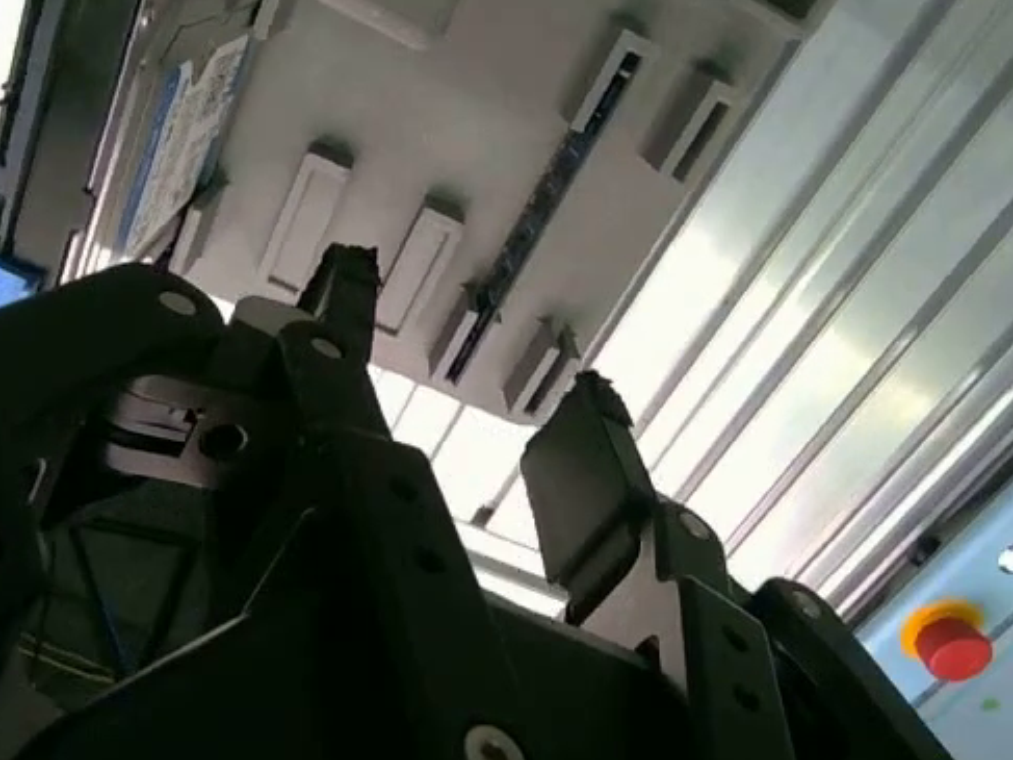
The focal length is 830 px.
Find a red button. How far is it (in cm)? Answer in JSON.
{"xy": [951, 646], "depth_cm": 37.0}
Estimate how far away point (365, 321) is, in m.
0.13
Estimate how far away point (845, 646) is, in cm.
11.0
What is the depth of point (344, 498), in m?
0.08
